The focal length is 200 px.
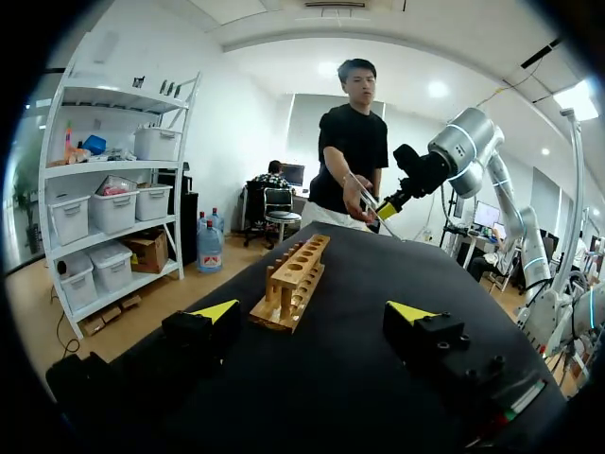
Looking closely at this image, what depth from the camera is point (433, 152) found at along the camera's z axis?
343mm

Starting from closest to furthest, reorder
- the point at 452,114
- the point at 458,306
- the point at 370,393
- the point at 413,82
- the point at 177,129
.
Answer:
the point at 370,393
the point at 458,306
the point at 177,129
the point at 413,82
the point at 452,114

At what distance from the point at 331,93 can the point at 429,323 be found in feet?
10.88

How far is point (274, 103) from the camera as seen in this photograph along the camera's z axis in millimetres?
2896

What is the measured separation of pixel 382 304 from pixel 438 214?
303.4 cm

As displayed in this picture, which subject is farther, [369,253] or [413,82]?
[413,82]

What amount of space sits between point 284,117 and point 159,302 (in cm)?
318.1

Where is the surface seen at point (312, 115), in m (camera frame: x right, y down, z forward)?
(0.009, -1.857, 2.839)

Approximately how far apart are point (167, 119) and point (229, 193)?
56.81 inches

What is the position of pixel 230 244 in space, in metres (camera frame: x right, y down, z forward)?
(-1.082, 0.180, 2.485)

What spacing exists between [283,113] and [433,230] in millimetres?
3186

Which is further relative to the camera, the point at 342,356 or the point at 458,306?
the point at 458,306

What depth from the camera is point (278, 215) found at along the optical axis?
1991 mm

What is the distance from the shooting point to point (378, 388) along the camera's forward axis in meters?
0.17

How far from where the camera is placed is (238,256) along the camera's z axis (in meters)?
2.17

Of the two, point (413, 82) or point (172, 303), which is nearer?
point (172, 303)

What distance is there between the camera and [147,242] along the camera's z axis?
1.05 metres

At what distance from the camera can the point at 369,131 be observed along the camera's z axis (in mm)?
912

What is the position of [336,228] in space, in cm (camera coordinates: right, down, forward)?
(11.7, -1.2, 95.7)

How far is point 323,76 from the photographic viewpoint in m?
2.04

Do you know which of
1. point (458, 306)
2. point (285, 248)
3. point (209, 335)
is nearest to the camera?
point (209, 335)

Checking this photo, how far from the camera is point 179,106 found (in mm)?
1005

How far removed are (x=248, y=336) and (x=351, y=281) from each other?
277 millimetres
